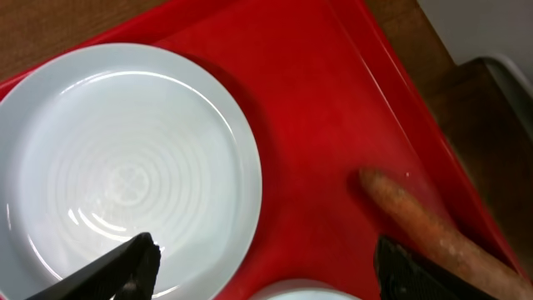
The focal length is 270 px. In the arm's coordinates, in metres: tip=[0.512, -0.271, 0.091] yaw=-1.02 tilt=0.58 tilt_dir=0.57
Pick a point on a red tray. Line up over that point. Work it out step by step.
Red tray: pixel (298, 55)
Spot straight below the gripper: (266, 216)
Gap right in the picture ≈ 0.022 m
Gap up in the picture ≈ 0.117 m
Picture right, in the arm's axes = (cos(yaw), sin(yaw)) = (cos(-1.02), sin(-1.02)) = (0.523, -0.852)
Picture up, in the arm's axes = (-sin(yaw), cos(yaw)) = (0.852, 0.523)
Move = gap right × picture right + gap up × picture up = 0.022 × (0.523, -0.852) + 0.117 × (0.852, 0.523) = (0.111, 0.042) m
Goal = tip + move = (0.512, -0.271) + (0.111, 0.042) = (0.623, -0.229) m
Distance to move = √(0.111² + 0.042²) = 0.119 m
Lined up to begin with (within 0.02 m)? 0.119 ≥ 0.02, so no
